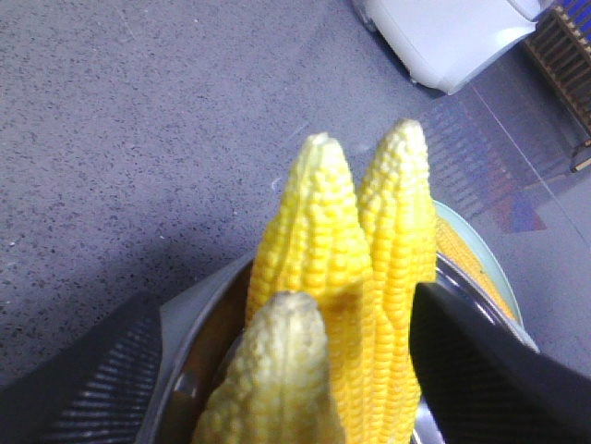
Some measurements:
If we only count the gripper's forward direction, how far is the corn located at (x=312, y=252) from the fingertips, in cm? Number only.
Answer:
2.1
